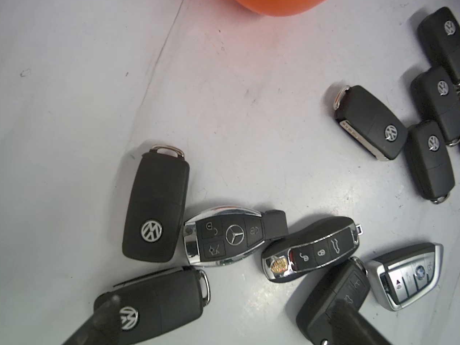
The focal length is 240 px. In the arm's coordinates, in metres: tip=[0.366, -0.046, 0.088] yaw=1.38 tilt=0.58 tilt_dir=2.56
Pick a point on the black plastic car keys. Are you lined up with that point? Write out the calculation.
Black plastic car keys: pixel (156, 214)
Going straight down, the gripper lands at: (194, 260)
Error right in the picture ~ -0.025 m
Error up in the picture ~ 0.030 m
Picture right, in the arm's axes = (cos(yaw), sin(yaw)) = (cos(1.38), sin(1.38)) = (0.190, 0.982)
Picture up, in the arm's axes = (-sin(yaw), cos(yaw)) = (-0.982, 0.190)
Move = error right * picture right + error up * picture up = -0.025 * (0.190, 0.982) + 0.030 * (-0.982, 0.190) = (-0.034, -0.019) m
Goal = tip + move = (0.366, -0.046) + (-0.034, -0.019) = (0.332, -0.065) m
Length of the move = sqrt((-0.034)**2 + (-0.019)**2) = 0.039 m
Lined up (within 0.02 m)? 0.039 >= 0.02, so no
